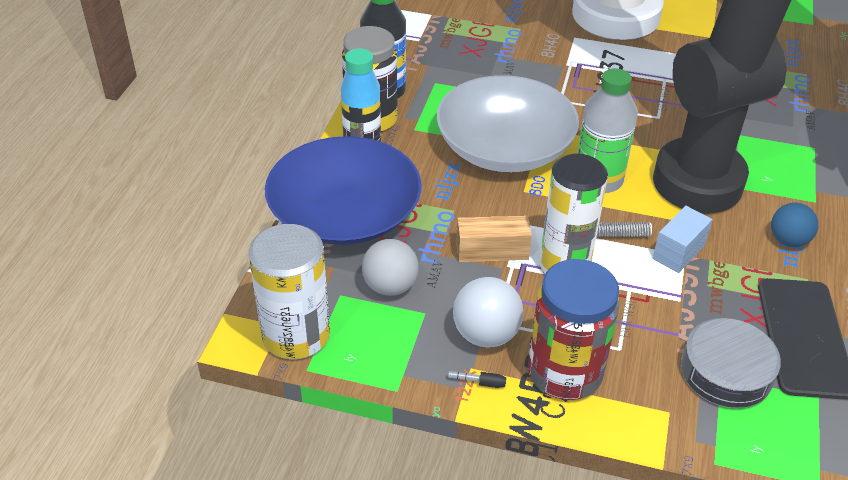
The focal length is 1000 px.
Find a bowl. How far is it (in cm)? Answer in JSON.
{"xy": [507, 122], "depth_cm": 120.1}
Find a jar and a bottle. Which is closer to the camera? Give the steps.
Jar: at (573, 329), depth ≈ 84.1 cm
Bottle: at (610, 126), depth ≈ 105.2 cm
Compare the depths: 84.1 < 105.2
Closer: jar
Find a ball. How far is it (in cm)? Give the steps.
Location: (390, 267)
Opposite edges: (362, 267), (418, 267)
Size in the image = 418 − 362 = 56 px
Real size ≈ 5.5 cm
Depth = focal length × real size / size in the image = 1000 × 5.5 / 56 = 98.2 cm
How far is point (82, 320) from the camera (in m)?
2.101
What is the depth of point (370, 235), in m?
1.007
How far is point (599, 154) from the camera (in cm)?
108.1
